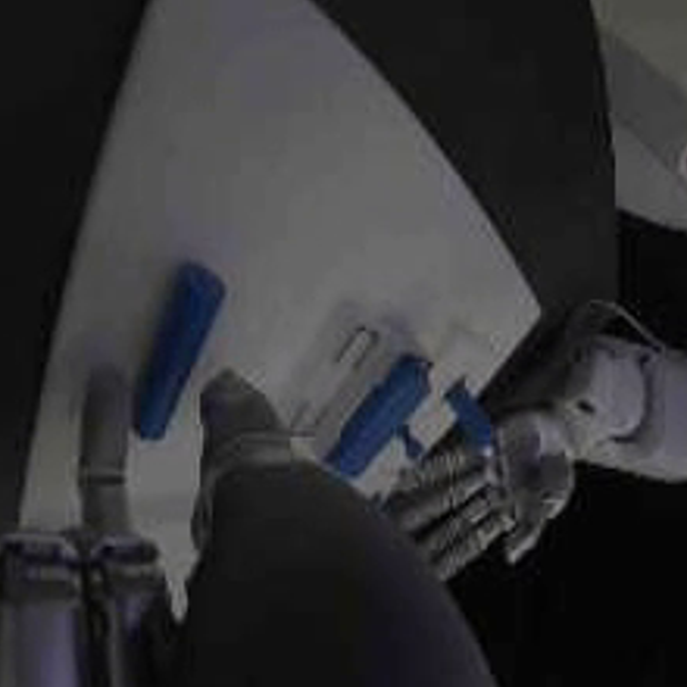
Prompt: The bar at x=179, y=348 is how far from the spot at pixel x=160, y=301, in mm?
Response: 14 mm

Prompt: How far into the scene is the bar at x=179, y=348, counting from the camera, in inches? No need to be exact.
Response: 5 in

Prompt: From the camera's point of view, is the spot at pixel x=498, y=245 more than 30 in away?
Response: no

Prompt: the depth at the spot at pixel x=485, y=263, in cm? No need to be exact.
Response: 28 cm

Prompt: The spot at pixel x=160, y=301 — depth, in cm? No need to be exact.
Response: 12 cm

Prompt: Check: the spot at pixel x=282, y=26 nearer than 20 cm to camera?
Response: yes

